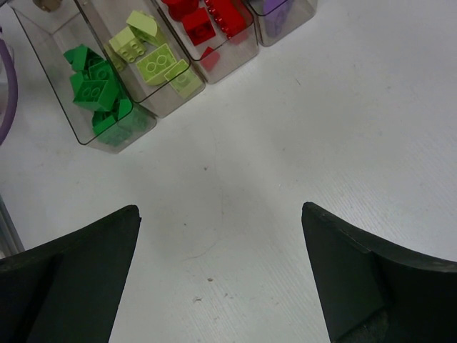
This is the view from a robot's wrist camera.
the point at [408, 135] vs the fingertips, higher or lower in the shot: Higher
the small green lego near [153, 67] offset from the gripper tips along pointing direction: 24.7 cm
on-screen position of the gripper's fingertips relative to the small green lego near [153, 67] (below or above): Below
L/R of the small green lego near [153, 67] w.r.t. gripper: Left
